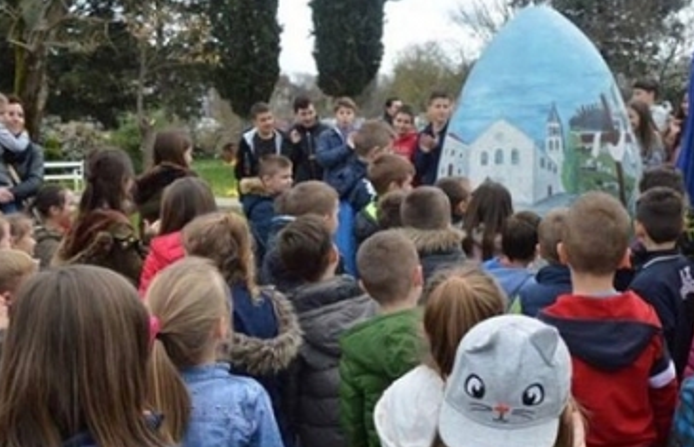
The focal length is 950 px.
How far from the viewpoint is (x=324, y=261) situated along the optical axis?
383 centimetres

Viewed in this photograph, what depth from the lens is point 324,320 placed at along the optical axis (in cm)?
370

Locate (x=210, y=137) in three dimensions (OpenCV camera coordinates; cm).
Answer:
(-569, -356, 4015)

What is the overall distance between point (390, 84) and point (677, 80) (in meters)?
18.2

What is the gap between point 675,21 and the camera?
1256 inches

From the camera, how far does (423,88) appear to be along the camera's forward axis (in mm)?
41800

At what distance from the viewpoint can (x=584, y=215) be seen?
311cm

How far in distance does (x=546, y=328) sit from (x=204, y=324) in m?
1.12

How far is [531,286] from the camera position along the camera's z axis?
379 centimetres

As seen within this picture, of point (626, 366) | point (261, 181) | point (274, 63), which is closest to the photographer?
point (626, 366)

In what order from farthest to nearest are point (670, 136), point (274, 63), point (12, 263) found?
1. point (274, 63)
2. point (670, 136)
3. point (12, 263)

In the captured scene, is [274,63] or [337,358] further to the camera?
[274,63]

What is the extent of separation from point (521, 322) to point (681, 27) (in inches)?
1262

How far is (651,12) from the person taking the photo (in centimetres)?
3196

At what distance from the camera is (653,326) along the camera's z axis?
116 inches

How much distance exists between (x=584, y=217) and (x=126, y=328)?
65.3 inches

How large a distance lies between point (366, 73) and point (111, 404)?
3643cm

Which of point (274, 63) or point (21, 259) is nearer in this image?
point (21, 259)

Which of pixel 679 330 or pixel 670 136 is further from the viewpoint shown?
pixel 670 136

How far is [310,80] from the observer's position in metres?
53.6

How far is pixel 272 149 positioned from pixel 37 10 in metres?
3.36

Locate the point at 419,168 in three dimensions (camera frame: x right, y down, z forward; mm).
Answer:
(617, -468, 8102)

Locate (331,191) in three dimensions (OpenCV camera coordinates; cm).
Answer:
(-7, -16, 476)
